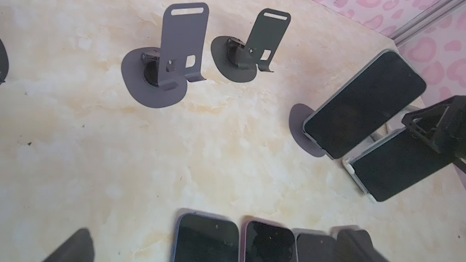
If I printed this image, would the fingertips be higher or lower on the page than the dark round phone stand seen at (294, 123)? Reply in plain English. The fingertips are lower in the image.
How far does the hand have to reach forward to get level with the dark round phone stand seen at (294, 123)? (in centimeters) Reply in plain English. Looking down the gripper's axis, the fingertips are behind the dark round phone stand seen at (294, 123) by 29.3 centimeters.
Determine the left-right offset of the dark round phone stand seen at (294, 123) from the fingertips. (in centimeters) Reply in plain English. To line the gripper up with the dark round phone stand seen at (294, 123), it needs to move 13.5 centimeters to the right.
